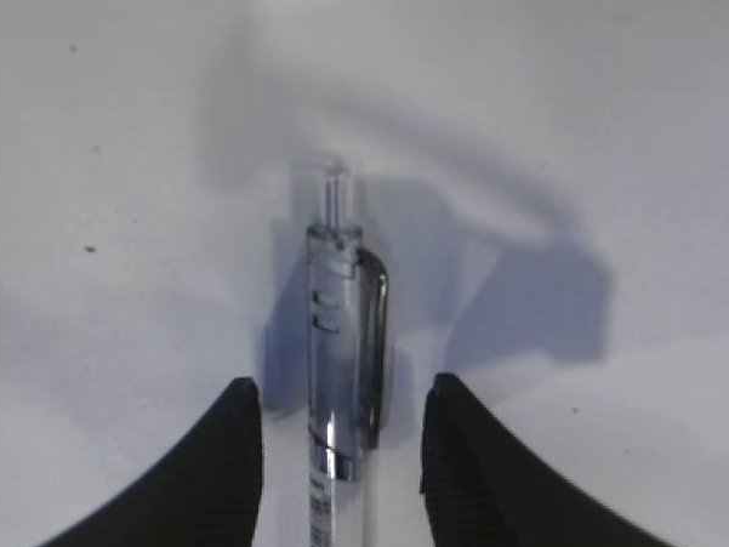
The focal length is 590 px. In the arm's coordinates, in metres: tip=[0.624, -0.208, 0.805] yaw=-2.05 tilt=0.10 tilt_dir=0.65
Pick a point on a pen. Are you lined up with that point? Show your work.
Pen: at (347, 275)
Going straight down, the gripper lands at: (337, 392)
Gap right in the image ~ 0.001 m
Gap up in the image ~ 0.026 m
Image right, in the arm's axes = (cos(yaw), sin(yaw)) = (cos(-2.05), sin(-2.05)) = (-0.461, -0.887)
Image up, in the arm's axes = (-sin(yaw), cos(yaw)) = (0.887, -0.461)
Move = gap right * image right + gap up * image up = 0.001 * (-0.461, -0.887) + 0.026 * (0.887, -0.461) = (0.023, -0.013) m
Target = tip + move = (0.624, -0.208) + (0.023, -0.013) = (0.647, -0.221) m
Distance to move = sqrt(0.023**2 + (-0.013)**2) = 0.026 m
Lined up (within 0.02 m)? 0.026 >= 0.02, so no
